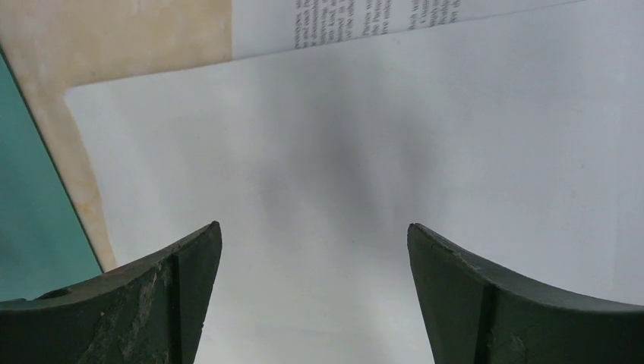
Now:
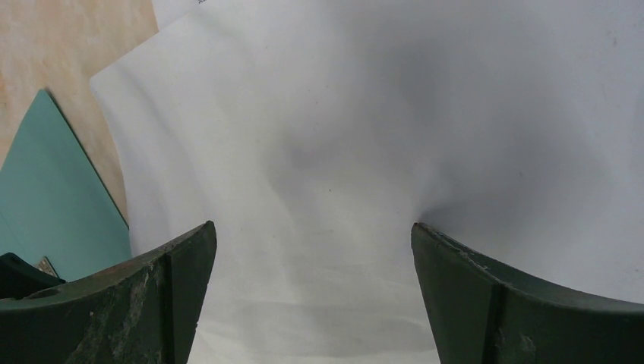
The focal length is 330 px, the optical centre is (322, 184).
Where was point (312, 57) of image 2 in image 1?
[384, 62]
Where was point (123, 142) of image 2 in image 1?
[100, 90]
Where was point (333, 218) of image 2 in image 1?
[359, 210]
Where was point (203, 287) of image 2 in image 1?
on the gripper
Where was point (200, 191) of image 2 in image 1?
[202, 164]
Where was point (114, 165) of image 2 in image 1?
[72, 114]
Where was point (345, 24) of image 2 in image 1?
[425, 44]
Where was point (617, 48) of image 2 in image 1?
[611, 120]
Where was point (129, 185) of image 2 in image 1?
[90, 141]
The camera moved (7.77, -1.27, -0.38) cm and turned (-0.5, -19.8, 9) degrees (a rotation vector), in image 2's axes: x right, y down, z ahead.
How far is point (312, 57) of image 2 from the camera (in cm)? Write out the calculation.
Same point in image 1: (384, 62)
Lens distortion: small
Corrected for the turn = (384, 62) rotated by (0.5, 19.8, -9) degrees = (491, 24)
Shift in x = 491 - 312 = 179 px
Pixels from centre = 491 - 322 = 169 px
Depth = (focal length × move right - pixels from centre × move ahead) / shift = (330 × 7.77 - 169 × (-0.38)) / 179 = (2564.1 - (-64.22)) / 179 = 2628.32 / 179 = 14.7 cm
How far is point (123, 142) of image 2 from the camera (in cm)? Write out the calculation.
Same point in image 1: (100, 90)
Lens distortion: small
Corrected for the turn = (100, 90) rotated by (0.5, 19.8, -9) degrees = (229, 124)
Shift in x = 229 - 123 = 106 px
Pixels from centre = 229 - 322 = -93 px
Depth = (focal length × move right - pixels from centre × move ahead) / shift = (330 × 7.77 - (-93) × (-0.38)) / 106 = (2564.1 - 35.34) / 106 = 2528.76 / 106 = 23.9 cm
